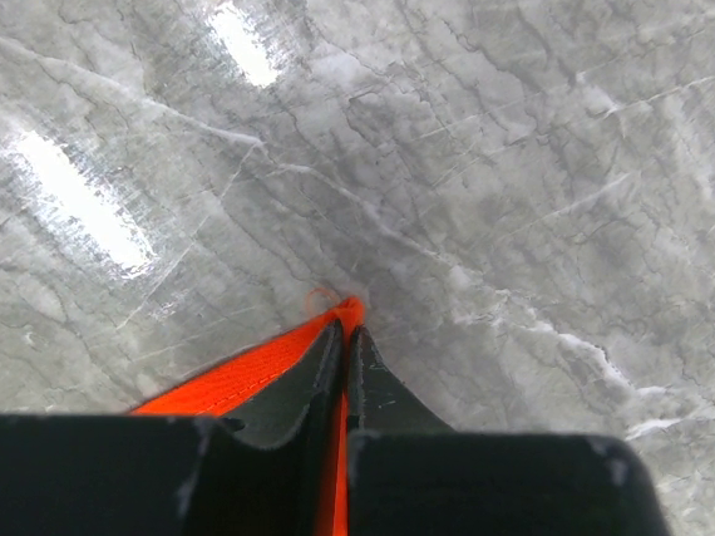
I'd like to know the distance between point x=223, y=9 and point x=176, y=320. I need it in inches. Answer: It's about 3.4 inches.
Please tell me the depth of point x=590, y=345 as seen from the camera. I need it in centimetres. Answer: Roughly 16.7 centimetres from the viewpoint.
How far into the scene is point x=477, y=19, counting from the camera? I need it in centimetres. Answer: 13.3 centimetres from the camera.
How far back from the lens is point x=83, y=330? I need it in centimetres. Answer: 14.3 centimetres from the camera.
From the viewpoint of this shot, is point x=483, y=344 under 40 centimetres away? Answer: Yes.
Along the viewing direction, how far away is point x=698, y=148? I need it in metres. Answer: It's about 0.152 metres away.
